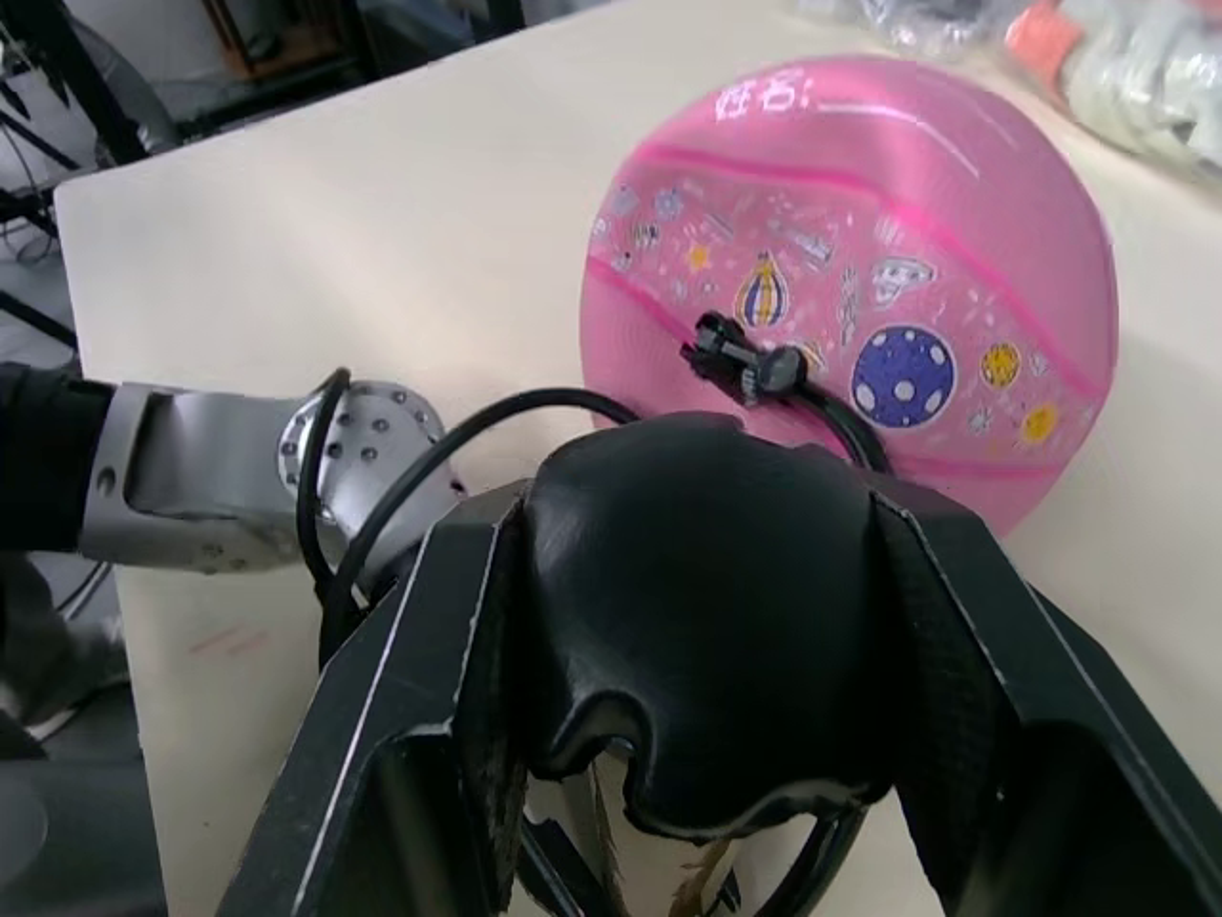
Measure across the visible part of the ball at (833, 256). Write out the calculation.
Actual size ≈ 17.3 cm
Opposite edges: (611, 182), (1116, 350)
Apparent size = √((1116 − 611)² + (350 − 182)²) = 532 px
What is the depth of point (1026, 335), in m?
0.20
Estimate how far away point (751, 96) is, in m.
0.22
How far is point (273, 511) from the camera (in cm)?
25.7
